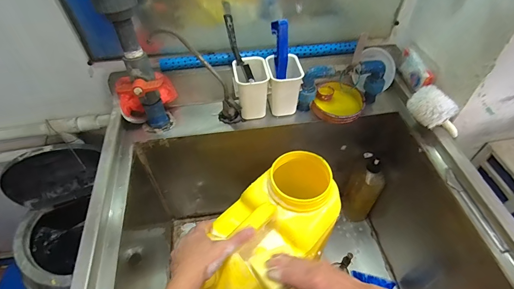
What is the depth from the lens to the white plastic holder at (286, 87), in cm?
68.0
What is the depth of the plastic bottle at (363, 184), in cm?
88.0
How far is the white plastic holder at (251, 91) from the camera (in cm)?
67.4
